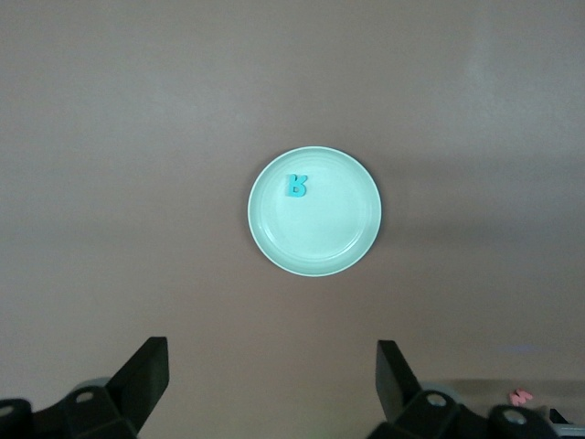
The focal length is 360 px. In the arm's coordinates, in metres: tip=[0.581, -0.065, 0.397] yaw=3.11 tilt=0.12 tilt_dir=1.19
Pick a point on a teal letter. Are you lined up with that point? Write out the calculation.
Teal letter: pixel (297, 189)
Going straight down, the gripper lands at: (299, 211)
Offset right in the picture: about -0.002 m
Offset up in the picture: about 0.035 m
Picture right, in the arm's axes = (cos(yaw), sin(yaw)) = (cos(3.11), sin(3.11)) = (-1.000, 0.032)
Picture up, in the arm's axes = (-sin(yaw), cos(yaw)) = (-0.032, -1.000)
Move = offset right * picture right + offset up * picture up = -0.002 * (-1.000, 0.032) + 0.035 * (-0.032, -1.000) = (0.001, -0.035) m
Goal = tip + move = (0.581, -0.065) + (0.001, -0.035) = (0.582, -0.100) m
Distance to move = sqrt(0.001^2 + (-0.035)^2) = 0.035 m
Lined up (within 0.02 m)? 0.035 >= 0.02, so no
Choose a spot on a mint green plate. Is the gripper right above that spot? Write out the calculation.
Mint green plate: pixel (313, 203)
Going straight down, the gripper lands at: (299, 211)
Offset right in the picture: about 0.023 m
Offset up in the picture: about 0.013 m
Picture right, in the arm's axes = (cos(yaw), sin(yaw)) = (cos(3.11), sin(3.11)) = (-1.000, 0.032)
Picture up, in the arm's axes = (-sin(yaw), cos(yaw)) = (-0.032, -1.000)
Move = offset right * picture right + offset up * picture up = 0.023 * (-1.000, 0.032) + 0.013 * (-0.032, -1.000) = (-0.023, -0.012) m
Goal = tip + move = (0.581, -0.065) + (-0.023, -0.012) = (0.558, -0.077) m
Distance to move = sqrt((-0.023)^2 + (-0.012)^2) = 0.026 m
Lined up (within 0.02 m)? 0.026 >= 0.02, so no
